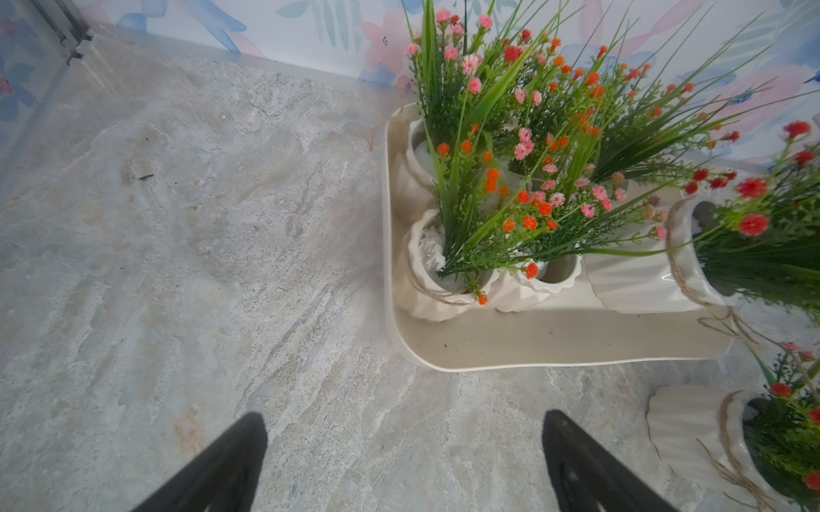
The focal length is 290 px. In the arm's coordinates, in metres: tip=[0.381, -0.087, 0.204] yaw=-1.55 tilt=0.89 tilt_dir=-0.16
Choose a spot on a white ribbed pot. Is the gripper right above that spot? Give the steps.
White ribbed pot: pixel (431, 303)
Where the gripper would land: (361, 401)
Offset right in the picture ≈ 0.050 m
Offset up in the picture ≈ 0.072 m
Picture right, in the arm's axes = (cos(yaw), sin(yaw)) = (cos(-1.55), sin(-1.55)) = (0.021, -1.000)
Picture up, in the arm's axes = (-sin(yaw), cos(yaw)) = (1.000, 0.021)
Move = offset right * picture right + offset up * picture up = 0.050 * (0.021, -1.000) + 0.072 * (1.000, 0.021) = (0.073, -0.048) m
Target = tip + move = (0.381, -0.087) + (0.073, -0.048) = (0.454, -0.135) m
Length of the move = sqrt(0.073^2 + (-0.048)^2) = 0.087 m
Lined up (within 0.02 m)? 0.087 >= 0.02, so no
